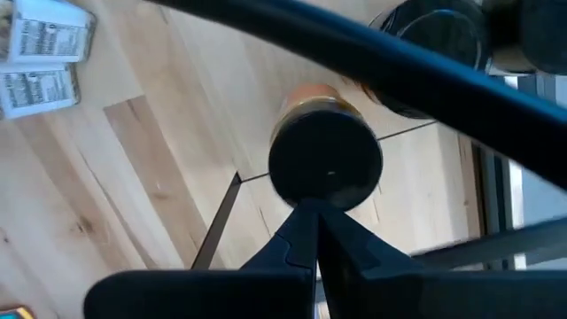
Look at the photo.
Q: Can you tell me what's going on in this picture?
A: A dark gripper hovers over a light wood surface with black-lidded jars and a couple of pale labelled containers on it.
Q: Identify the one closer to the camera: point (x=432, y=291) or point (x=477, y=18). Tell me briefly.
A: Point (x=432, y=291), it seems.
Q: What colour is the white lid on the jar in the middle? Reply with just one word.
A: Black
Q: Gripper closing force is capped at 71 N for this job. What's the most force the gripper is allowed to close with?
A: 71 N
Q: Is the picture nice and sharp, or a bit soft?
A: A bit soft and blurry
